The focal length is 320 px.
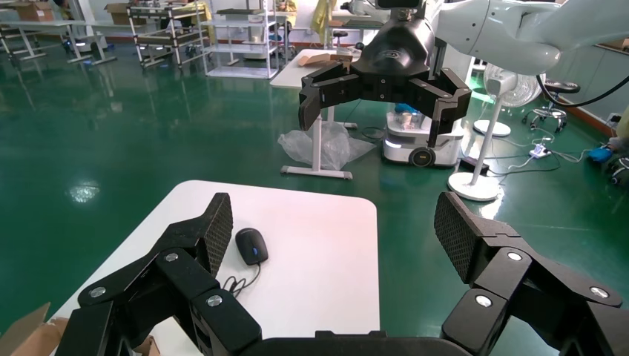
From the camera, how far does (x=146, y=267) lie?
103mm

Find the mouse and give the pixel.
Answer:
(253,245)

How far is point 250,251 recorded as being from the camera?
27.18 inches

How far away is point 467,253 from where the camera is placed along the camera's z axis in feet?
0.406

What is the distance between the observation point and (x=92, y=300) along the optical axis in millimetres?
90
